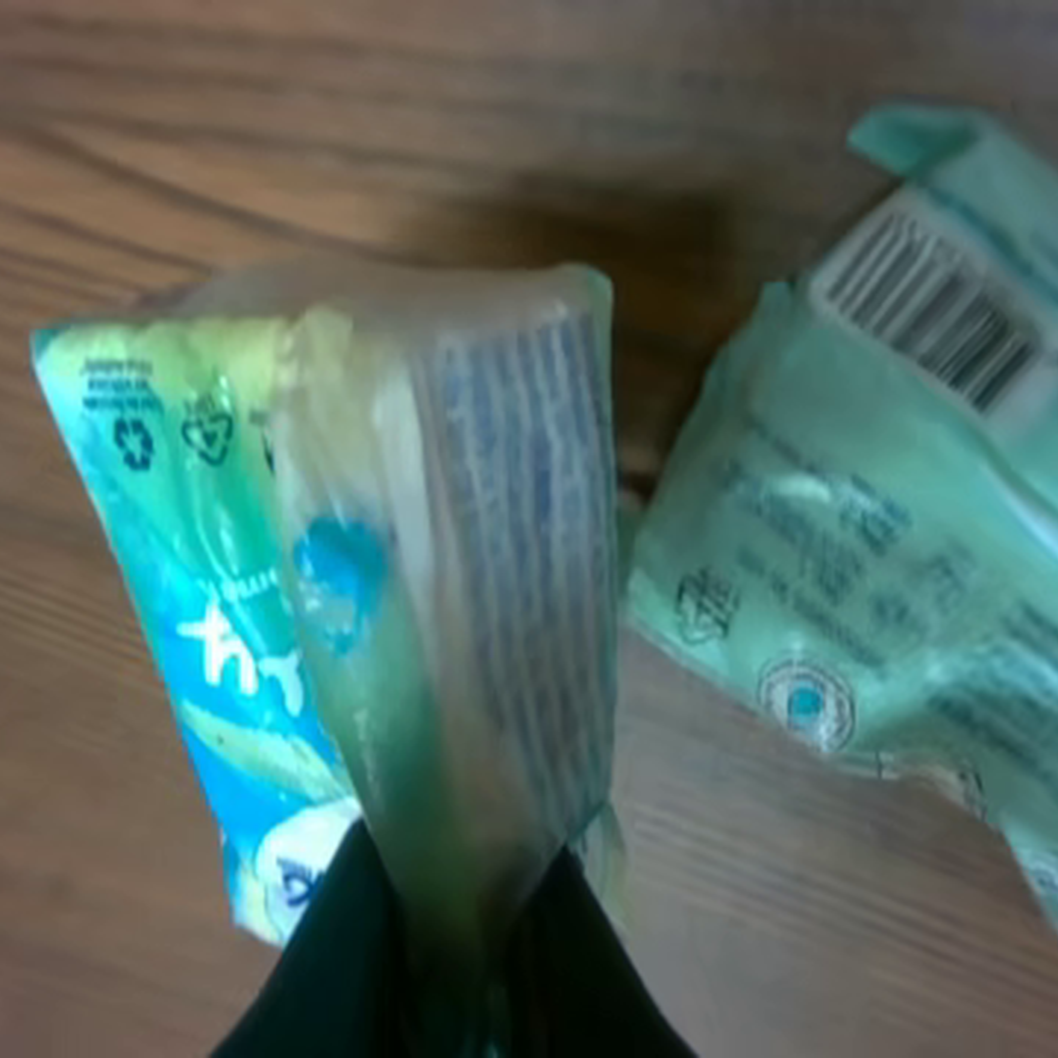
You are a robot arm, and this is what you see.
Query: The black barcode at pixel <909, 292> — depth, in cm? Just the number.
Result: 10.8
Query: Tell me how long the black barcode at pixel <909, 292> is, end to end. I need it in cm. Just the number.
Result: 2.3
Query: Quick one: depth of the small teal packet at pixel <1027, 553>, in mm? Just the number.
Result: 107
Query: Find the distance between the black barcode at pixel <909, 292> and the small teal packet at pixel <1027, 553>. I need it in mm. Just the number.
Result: 32
